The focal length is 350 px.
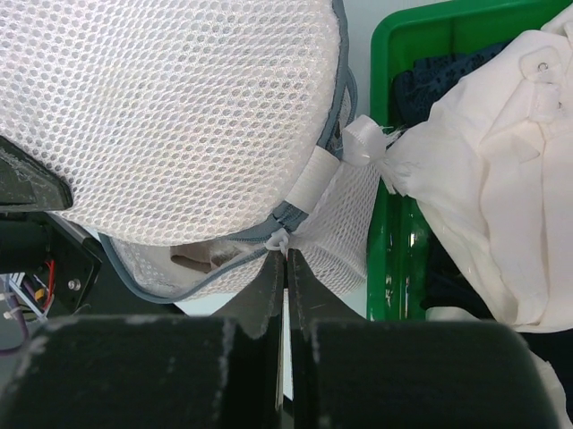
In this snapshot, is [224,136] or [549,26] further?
[549,26]

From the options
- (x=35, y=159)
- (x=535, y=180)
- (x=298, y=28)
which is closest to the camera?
(x=298, y=28)

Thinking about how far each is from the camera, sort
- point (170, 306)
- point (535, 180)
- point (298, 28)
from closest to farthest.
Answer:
point (298, 28) → point (535, 180) → point (170, 306)

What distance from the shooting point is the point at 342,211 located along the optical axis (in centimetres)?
18.4

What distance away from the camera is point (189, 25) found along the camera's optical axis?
0.135 metres

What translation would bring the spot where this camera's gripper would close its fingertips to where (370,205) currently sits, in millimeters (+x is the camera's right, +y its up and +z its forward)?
(51, 21, 57)

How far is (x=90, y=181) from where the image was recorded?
0.151 meters

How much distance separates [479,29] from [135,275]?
0.827ft

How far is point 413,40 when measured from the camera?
0.760 feet

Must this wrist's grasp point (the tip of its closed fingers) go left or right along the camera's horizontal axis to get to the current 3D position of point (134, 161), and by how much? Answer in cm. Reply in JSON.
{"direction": "left", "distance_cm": 6.1}

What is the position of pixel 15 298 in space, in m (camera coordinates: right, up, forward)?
(-0.362, -0.117, 0.466)

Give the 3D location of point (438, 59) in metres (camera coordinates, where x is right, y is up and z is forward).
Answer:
(0.099, 0.099, 0.226)

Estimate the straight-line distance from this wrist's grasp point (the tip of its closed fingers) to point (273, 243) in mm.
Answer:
12

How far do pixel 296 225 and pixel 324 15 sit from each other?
0.080 metres

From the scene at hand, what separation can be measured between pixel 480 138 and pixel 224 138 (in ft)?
0.465

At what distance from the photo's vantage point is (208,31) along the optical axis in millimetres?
134

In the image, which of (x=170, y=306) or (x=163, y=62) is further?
(x=170, y=306)

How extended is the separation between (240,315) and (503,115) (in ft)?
0.609

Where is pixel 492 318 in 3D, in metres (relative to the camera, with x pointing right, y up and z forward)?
(0.115, -0.060, 0.190)

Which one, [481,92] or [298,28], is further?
[481,92]

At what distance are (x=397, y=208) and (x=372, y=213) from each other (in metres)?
0.022

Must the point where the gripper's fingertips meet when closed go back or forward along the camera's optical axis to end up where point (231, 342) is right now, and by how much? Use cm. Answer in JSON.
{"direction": "back", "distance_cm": 11.5}

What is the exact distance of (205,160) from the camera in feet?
0.460

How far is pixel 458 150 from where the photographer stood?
0.188m

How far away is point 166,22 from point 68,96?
0.170 ft

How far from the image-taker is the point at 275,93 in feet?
0.433

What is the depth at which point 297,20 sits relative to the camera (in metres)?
0.130
